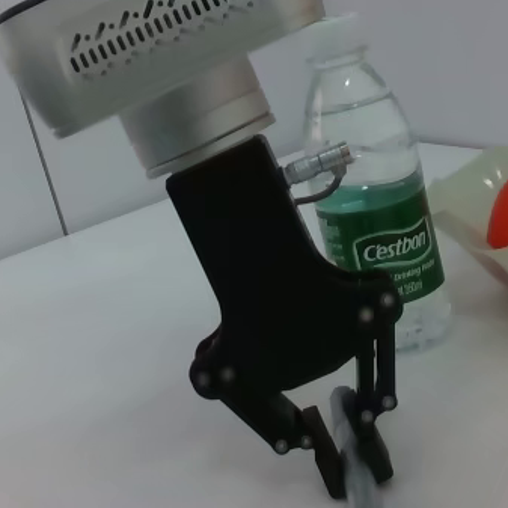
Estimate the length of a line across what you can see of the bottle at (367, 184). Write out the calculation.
Actual size: about 17.3 cm
Endpoints: (332, 19), (403, 351)
Size in the image = sqrt((403 - 332)^2 + (351 - 19)^2) = 340 px
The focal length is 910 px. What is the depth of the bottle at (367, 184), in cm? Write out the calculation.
Depth = focal length * actual size / size in the image = 910 * 17.3 / 340 = 46.3 cm
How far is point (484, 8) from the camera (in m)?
0.77
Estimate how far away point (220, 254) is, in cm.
32.9
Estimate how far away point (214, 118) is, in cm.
32.2
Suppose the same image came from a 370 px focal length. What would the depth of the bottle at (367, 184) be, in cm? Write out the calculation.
Depth = focal length * actual size / size in the image = 370 * 17.3 / 340 = 18.8 cm
